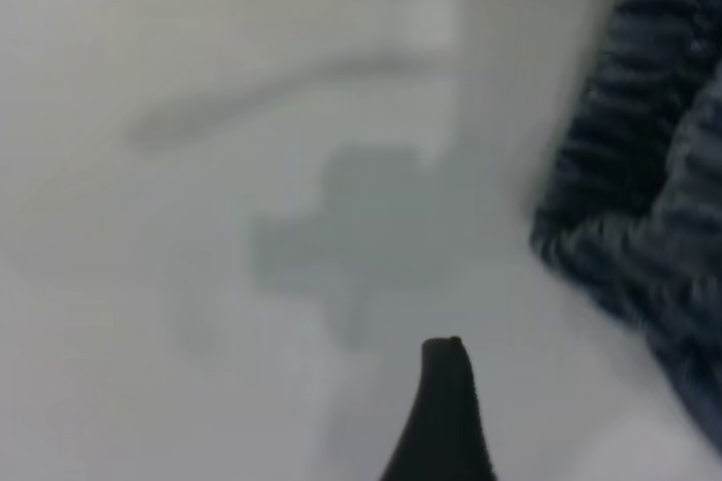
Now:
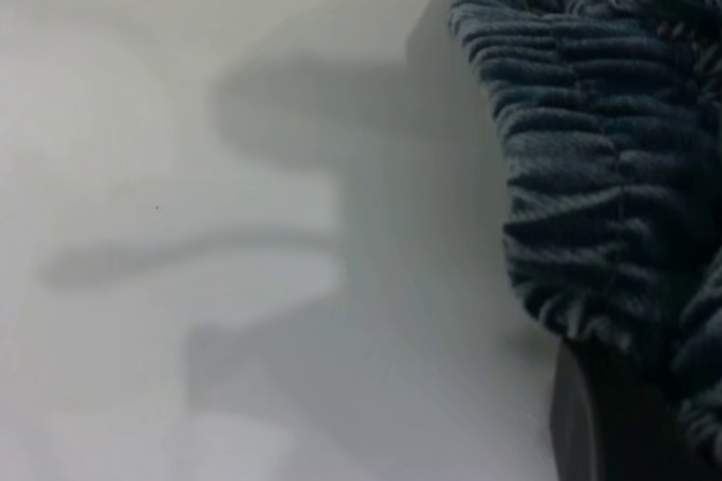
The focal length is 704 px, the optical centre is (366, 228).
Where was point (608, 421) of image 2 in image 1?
on the gripper
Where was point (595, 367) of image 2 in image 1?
on the gripper
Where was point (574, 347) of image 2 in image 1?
on the gripper
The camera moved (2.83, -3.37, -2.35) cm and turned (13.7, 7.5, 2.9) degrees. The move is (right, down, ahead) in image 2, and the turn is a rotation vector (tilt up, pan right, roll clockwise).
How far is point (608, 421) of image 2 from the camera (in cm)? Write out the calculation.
In image 1: it moves with the camera, so can't triangulate
Estimated depth: about 9.8 cm
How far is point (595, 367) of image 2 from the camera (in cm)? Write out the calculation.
In image 1: it moves with the camera, so can't triangulate
Estimated depth: about 11.4 cm
